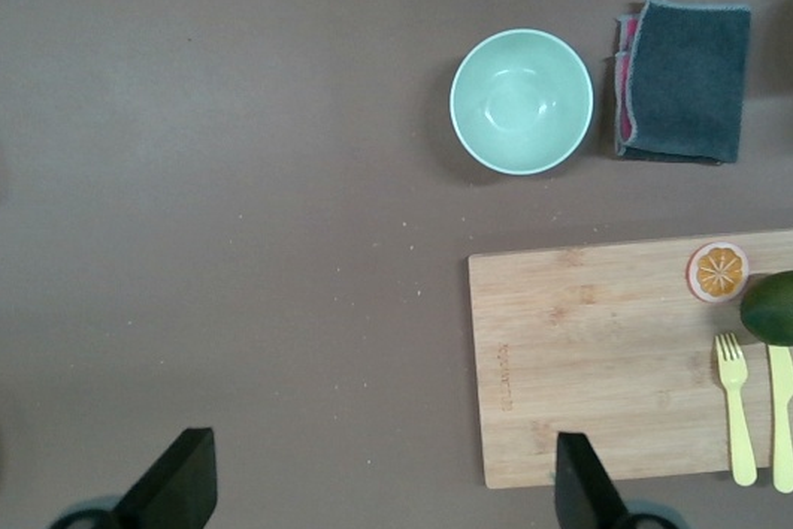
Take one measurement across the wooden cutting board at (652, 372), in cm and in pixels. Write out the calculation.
Real span ≈ 23.5 cm
Opposite edges: (642, 242), (660, 473)
Span in pixels = √((660 - 642)² + (473 - 242)²) = 232 px
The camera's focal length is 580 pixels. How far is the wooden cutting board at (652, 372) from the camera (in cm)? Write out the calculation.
Depth = focal length × real span / span in pixels = 580 × 23.5 / 232 = 58.8 cm
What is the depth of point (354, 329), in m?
0.571
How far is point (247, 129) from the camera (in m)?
0.544
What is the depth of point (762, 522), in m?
0.591
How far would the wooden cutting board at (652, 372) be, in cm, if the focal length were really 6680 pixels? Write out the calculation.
Depth = focal length × real span / span in pixels = 6680 × 23.5 / 232 = 676.6 cm
